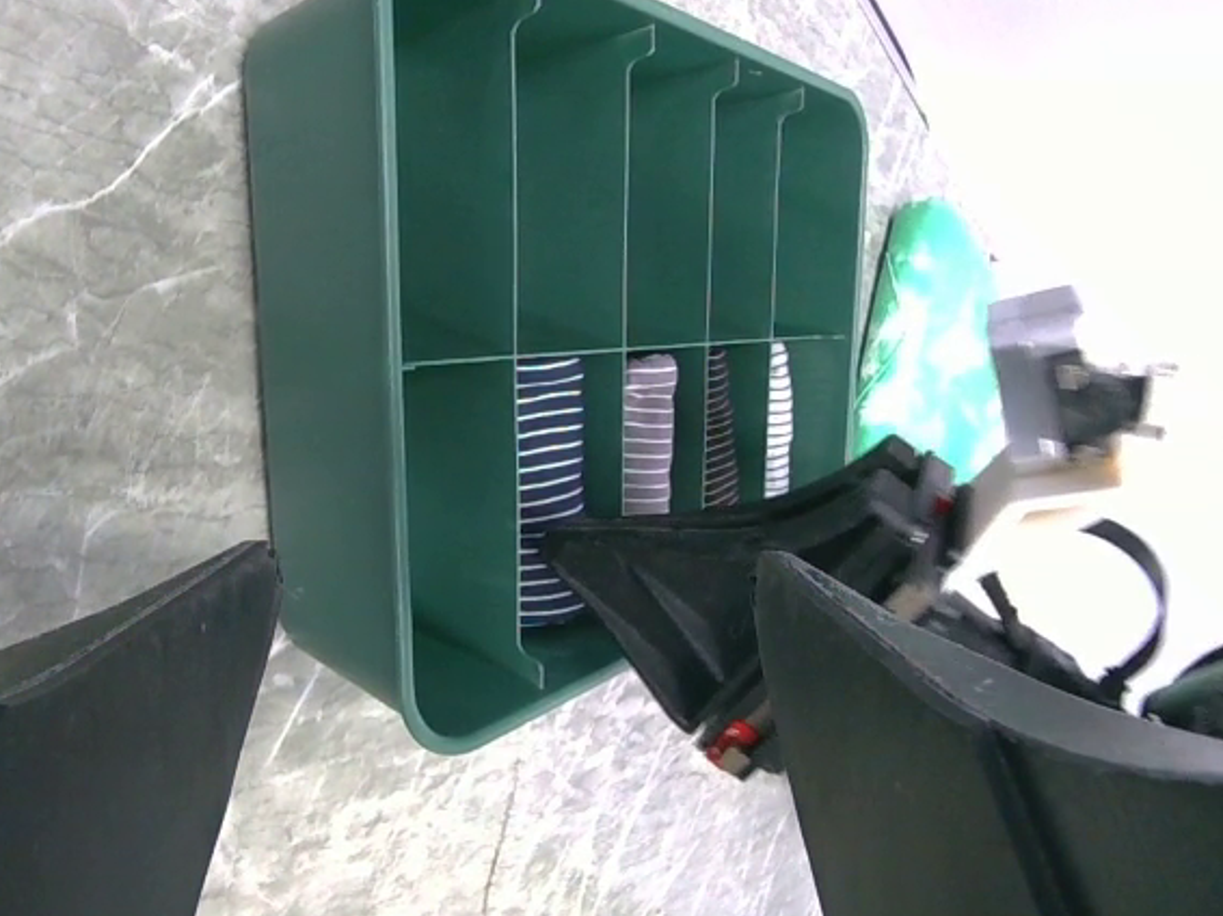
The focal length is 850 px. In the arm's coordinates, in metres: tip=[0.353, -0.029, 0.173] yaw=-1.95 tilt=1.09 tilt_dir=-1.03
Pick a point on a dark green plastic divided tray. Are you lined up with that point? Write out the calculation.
Dark green plastic divided tray: pixel (476, 141)
Spot straight below the gripper: (127, 484)
Gap right in the picture ≈ 0.092 m
Gap up in the picture ≈ 0.111 m
Picture right, in the arm's axes = (cos(yaw), sin(yaw)) = (cos(-1.95), sin(-1.95)) = (-0.370, -0.929)
Picture up, in the arm's axes = (-sin(yaw), cos(yaw)) = (0.929, -0.370)
Move = gap right × picture right + gap up × picture up = 0.092 × (-0.370, -0.929) + 0.111 × (0.929, -0.370) = (0.069, -0.127) m
New position = tip + move = (0.353, -0.029) + (0.069, -0.127) = (0.422, -0.156) m
Distance to move = √(0.069² + (-0.127)²) = 0.145 m
Lined up (within 0.02 m)? 0.145 ≥ 0.02, so no
